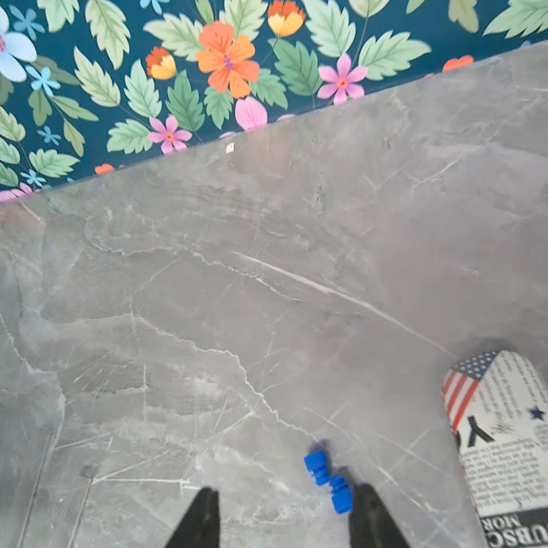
How far must the end effector move forward until its tips are level with the marble at (228, 305), in m? Answer: About 0.270 m
Should the TCP slide left or right to align with the marble at (228, 305)? Answer: Left
